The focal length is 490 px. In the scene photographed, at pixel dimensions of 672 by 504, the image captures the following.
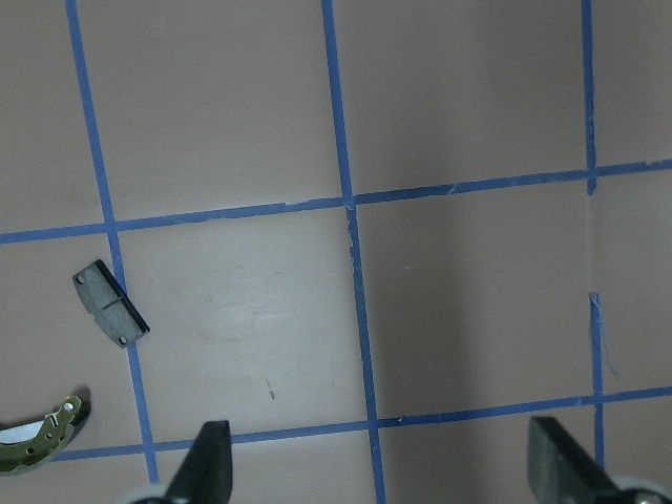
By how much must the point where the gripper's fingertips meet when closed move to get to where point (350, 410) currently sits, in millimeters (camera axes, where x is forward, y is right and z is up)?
(357, 0, -108)

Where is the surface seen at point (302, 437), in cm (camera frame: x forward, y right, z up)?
(52.1, -3.8, -19.6)

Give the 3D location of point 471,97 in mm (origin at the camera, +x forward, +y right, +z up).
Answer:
(472, 129, 152)

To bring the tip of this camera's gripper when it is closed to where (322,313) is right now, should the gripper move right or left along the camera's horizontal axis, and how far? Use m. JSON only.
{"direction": "left", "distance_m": 0.029}

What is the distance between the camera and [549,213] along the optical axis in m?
0.489

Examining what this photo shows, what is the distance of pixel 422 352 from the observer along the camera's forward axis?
20.02 inches

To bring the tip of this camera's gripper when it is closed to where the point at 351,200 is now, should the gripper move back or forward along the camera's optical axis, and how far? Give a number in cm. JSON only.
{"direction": "forward", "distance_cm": 32.4}

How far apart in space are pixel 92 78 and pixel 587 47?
47.5 cm

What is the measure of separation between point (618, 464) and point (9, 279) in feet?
2.207

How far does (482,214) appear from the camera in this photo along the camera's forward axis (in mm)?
488

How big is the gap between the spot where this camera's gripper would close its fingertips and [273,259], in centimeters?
34.6

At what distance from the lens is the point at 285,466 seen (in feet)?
1.724

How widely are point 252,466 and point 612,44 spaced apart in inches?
22.12

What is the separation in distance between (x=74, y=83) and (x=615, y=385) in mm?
629

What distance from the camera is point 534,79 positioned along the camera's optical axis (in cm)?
47.0

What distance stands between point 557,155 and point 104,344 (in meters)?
0.497

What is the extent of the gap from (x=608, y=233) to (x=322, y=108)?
0.313 meters

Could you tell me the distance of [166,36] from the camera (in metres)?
0.461

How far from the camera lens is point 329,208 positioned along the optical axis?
486 mm

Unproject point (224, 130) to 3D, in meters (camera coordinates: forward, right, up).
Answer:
(0.474, -0.112, 0.120)

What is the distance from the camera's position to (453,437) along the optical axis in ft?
1.713

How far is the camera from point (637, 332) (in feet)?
1.665

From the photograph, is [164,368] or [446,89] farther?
[164,368]

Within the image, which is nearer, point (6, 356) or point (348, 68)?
point (348, 68)

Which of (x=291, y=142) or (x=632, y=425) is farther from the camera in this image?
(x=632, y=425)
